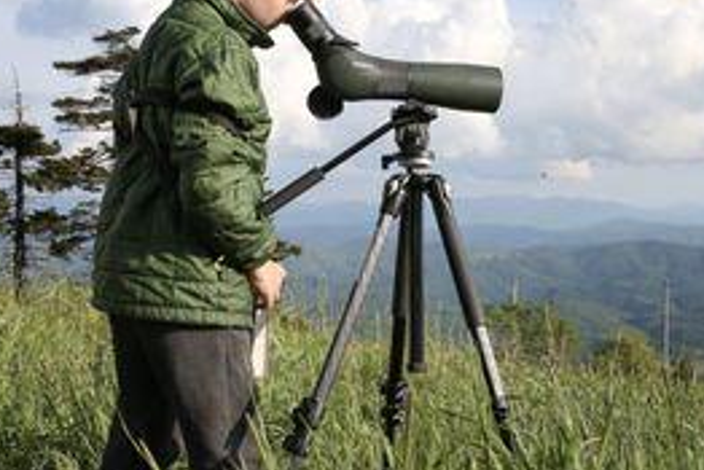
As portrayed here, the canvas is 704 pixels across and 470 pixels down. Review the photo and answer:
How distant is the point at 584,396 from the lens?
551cm

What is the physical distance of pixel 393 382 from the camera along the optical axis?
11.4ft

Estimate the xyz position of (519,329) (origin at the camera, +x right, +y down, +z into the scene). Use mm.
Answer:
(1141, 635, 6631)

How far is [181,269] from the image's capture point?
3.30 meters

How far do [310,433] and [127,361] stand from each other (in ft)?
2.87

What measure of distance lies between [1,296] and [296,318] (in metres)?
2.54

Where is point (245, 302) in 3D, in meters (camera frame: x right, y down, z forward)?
(-0.36, 0.23, 3.39)

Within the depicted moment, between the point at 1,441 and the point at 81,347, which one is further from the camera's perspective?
the point at 81,347

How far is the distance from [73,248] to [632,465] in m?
31.6

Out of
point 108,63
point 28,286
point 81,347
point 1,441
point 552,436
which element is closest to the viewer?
point 552,436

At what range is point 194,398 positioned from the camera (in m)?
3.34

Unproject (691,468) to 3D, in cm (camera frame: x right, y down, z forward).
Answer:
(115, 79, 328)

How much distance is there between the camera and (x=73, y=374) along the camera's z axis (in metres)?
5.74

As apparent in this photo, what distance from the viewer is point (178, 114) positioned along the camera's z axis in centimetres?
319

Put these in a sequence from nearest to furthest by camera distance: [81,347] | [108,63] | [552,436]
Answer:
[552,436], [81,347], [108,63]

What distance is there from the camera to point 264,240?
319 centimetres

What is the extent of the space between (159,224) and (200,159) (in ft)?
1.08

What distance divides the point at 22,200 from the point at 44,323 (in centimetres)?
2780

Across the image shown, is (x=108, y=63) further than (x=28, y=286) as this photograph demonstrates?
Yes

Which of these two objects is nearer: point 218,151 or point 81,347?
point 218,151

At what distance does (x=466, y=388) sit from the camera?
604cm

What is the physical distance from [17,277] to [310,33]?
6.45 m

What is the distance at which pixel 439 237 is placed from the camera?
3537 mm
